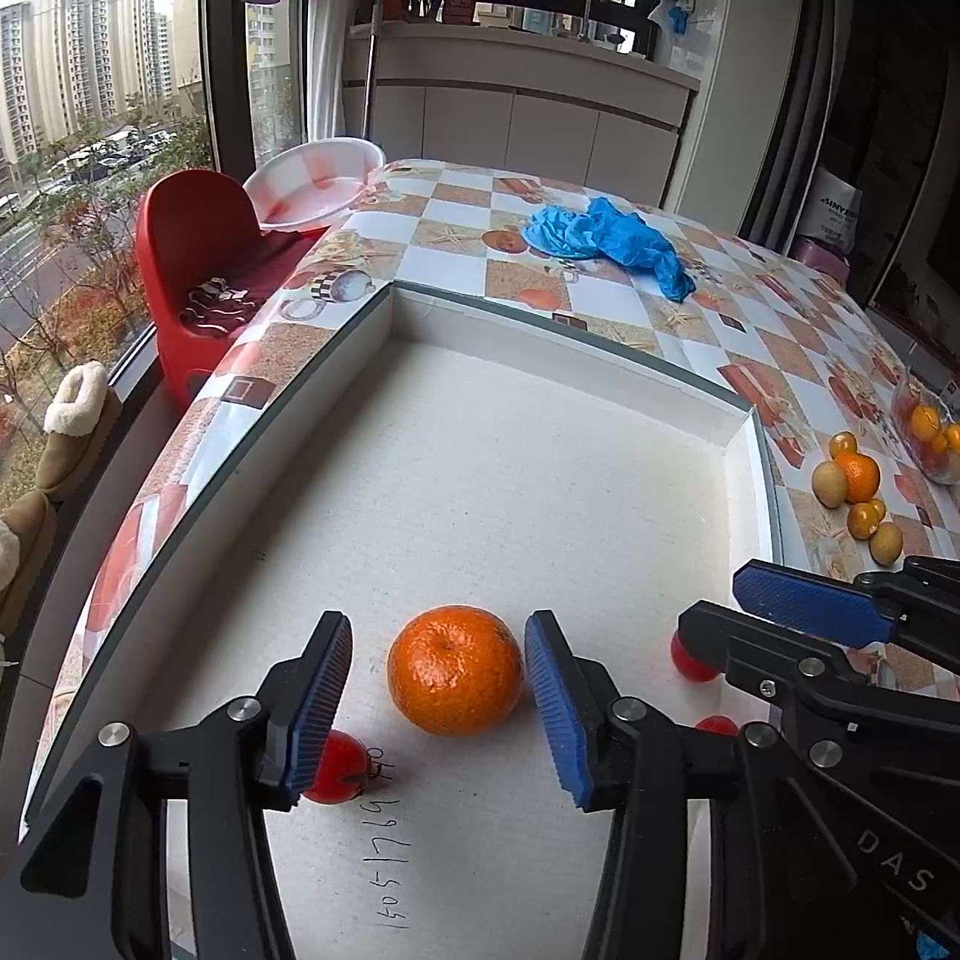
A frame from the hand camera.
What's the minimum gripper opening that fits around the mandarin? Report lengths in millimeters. 37 millimetres wide.
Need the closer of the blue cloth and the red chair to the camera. The blue cloth sits closer.
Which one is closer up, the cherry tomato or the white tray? Should be the cherry tomato.
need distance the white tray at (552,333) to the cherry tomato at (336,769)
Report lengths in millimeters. roughly 212 millimetres
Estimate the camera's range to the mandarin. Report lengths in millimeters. Around 111 millimetres.
